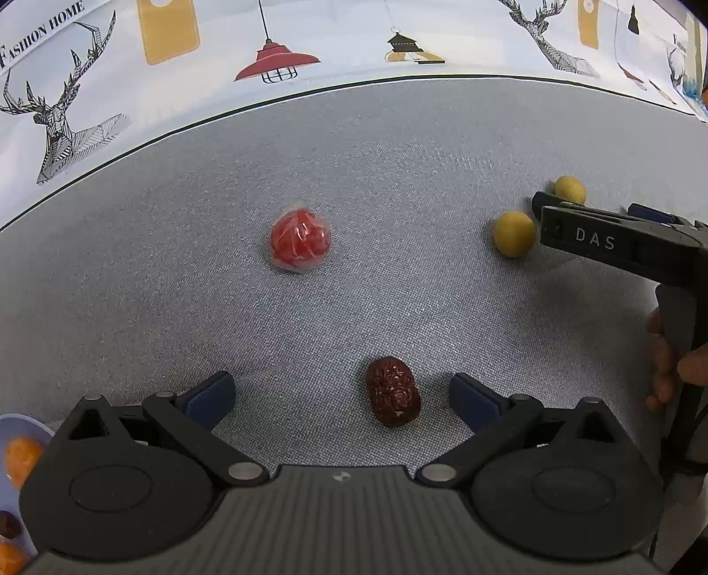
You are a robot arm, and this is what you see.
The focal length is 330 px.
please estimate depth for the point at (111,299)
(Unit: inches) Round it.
6
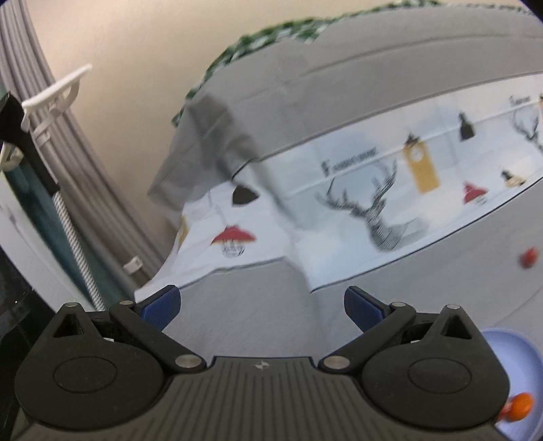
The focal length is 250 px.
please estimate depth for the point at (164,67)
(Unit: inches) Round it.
22
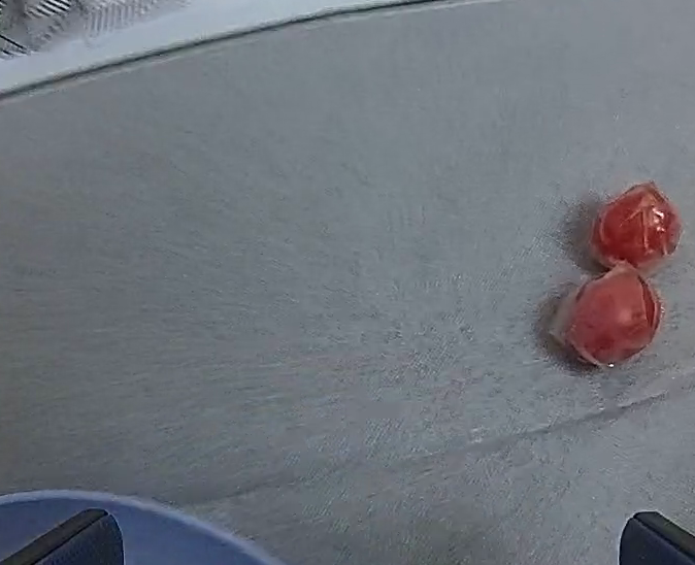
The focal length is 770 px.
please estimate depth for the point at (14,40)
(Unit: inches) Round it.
13
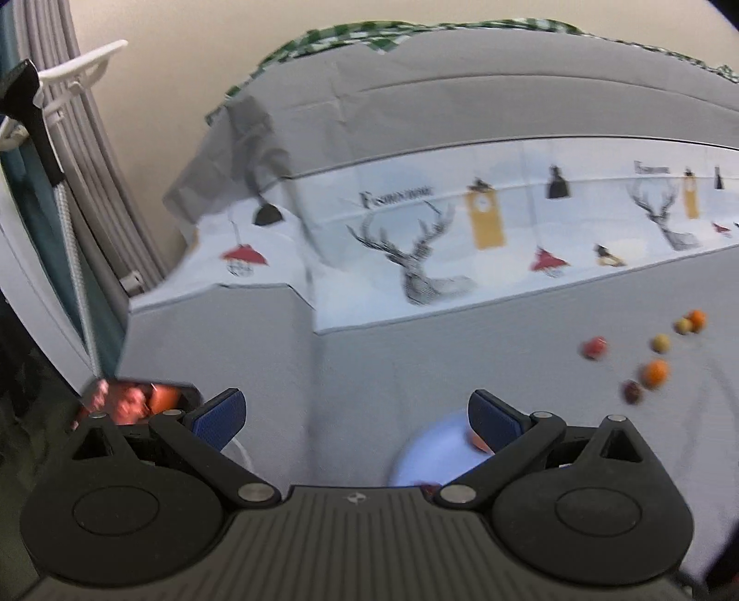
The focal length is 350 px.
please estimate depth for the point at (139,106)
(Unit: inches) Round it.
24
